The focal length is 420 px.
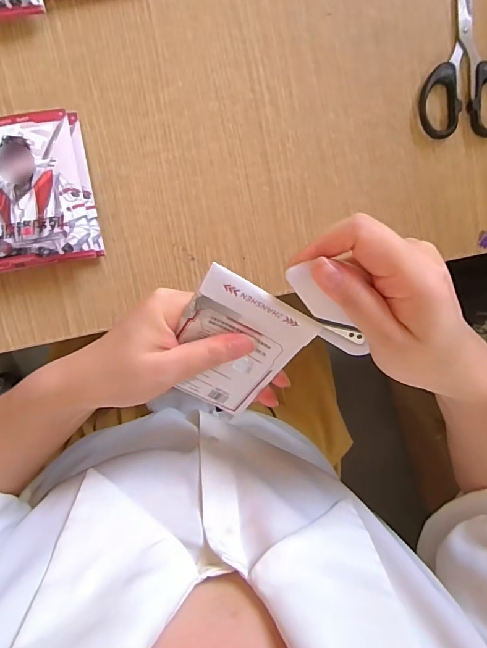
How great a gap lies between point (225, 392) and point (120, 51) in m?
0.256

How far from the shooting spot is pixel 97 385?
24.5 centimetres

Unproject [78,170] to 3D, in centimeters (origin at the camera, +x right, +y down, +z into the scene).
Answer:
(-11.7, -10.9, 29.7)

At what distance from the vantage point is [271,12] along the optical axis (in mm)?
305

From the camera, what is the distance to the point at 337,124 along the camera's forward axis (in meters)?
0.317

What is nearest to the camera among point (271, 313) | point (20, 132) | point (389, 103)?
point (271, 313)

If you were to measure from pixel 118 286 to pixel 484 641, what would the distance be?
322 mm

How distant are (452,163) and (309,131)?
0.376 feet

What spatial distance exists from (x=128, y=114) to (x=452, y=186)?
25.3 centimetres

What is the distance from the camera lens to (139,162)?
312 mm

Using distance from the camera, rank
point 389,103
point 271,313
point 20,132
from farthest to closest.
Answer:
point 389,103 → point 20,132 → point 271,313

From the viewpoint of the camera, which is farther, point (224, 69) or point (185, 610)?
point (224, 69)

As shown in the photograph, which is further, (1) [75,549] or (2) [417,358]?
(1) [75,549]

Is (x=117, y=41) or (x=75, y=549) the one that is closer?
(x=75, y=549)

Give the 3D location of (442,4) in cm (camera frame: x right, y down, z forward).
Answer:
(14.7, -23.7, 31.0)

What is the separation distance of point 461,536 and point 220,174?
12.95 inches

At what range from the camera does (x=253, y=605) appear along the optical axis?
23.3cm

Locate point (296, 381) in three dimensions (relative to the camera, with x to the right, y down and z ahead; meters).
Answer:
(0.065, 0.071, 0.512)

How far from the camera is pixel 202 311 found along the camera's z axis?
0.800 feet

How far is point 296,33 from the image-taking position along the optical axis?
308 mm

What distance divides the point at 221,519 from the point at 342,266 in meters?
0.181

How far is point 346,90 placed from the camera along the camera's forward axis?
0.314m

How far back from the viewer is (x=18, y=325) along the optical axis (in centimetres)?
32.2
